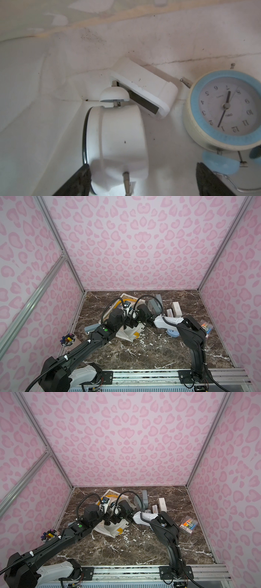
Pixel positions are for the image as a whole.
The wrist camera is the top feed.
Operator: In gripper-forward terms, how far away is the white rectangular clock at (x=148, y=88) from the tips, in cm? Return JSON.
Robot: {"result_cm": 7.2}
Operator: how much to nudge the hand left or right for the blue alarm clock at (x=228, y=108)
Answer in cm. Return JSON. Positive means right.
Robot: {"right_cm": 8.8}
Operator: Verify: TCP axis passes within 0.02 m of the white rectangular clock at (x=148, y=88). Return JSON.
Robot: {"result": false}
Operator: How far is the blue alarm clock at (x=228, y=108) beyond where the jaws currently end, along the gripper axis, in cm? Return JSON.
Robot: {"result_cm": 5.0}
